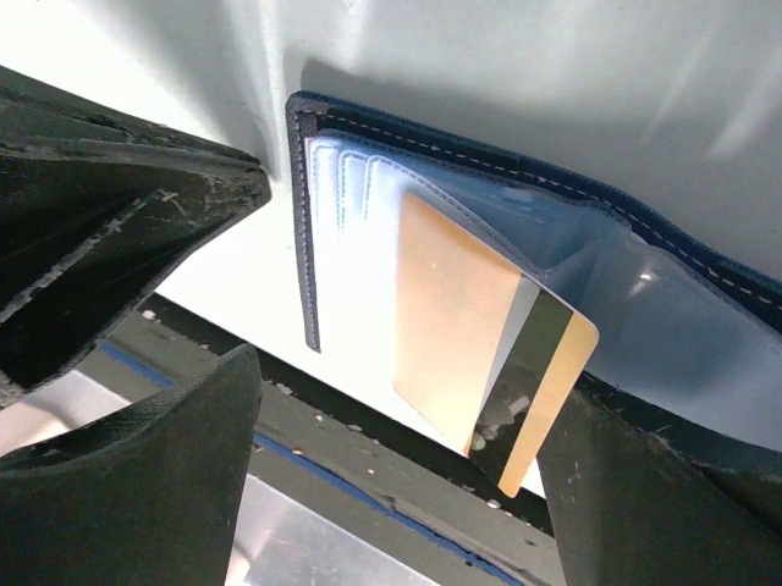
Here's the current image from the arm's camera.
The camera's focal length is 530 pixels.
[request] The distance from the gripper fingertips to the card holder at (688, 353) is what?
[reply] 7.4 cm
